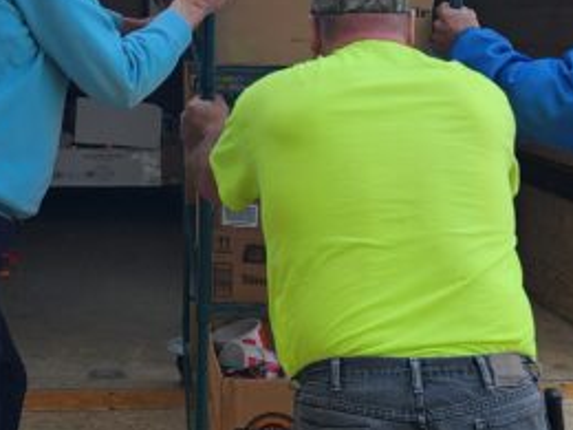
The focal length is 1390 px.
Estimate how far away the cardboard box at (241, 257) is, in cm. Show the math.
Endpoints: (238, 211), (239, 306)
Real size: about 28.1 cm
Size in the image = sqrt((239 - 238)^2 + (306 - 211)^2) = 95 px
Distance = focal length * real size / size in the image = 1390 * 28.1 / 95 = 411.1 cm
